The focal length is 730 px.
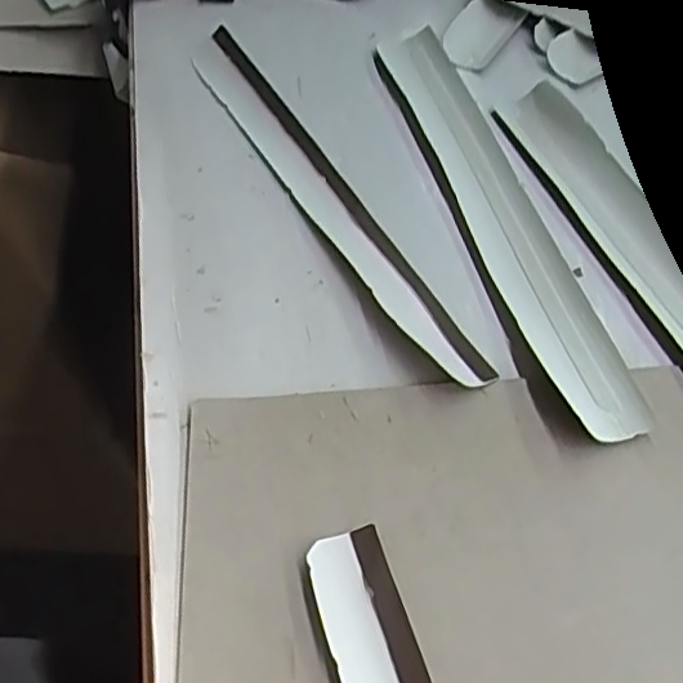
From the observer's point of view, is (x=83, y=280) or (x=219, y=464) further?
(x=83, y=280)

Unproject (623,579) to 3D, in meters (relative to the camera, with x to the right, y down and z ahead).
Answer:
(0.089, 0.075, 0.231)

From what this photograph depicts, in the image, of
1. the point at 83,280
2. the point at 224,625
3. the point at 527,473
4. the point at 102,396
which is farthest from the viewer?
the point at 102,396

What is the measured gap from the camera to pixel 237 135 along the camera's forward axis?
1.148 ft

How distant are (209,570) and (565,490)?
122 millimetres

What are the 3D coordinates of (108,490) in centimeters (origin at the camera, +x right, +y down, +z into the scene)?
(-26.0, 16.6, 81.8)

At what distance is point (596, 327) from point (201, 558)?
0.172 m

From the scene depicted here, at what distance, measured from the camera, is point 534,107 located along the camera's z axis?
361 mm

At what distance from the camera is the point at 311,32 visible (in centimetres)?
40.2

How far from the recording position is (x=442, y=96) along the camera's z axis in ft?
1.213

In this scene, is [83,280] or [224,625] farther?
[83,280]

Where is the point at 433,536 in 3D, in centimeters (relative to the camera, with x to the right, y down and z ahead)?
(3.1, 6.5, 24.4)

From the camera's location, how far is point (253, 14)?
16.36 inches

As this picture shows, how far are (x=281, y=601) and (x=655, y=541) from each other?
0.123 metres

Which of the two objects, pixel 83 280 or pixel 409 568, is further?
pixel 83 280

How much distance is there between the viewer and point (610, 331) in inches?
11.26

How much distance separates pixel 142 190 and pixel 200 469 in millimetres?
149

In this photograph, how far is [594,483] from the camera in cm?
25.1

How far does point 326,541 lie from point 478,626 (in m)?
0.054

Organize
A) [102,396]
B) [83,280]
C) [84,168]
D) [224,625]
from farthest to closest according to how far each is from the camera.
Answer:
[102,396]
[83,280]
[84,168]
[224,625]

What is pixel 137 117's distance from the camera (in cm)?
36.8

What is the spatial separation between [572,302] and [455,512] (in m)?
0.104

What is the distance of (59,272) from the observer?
56.8cm
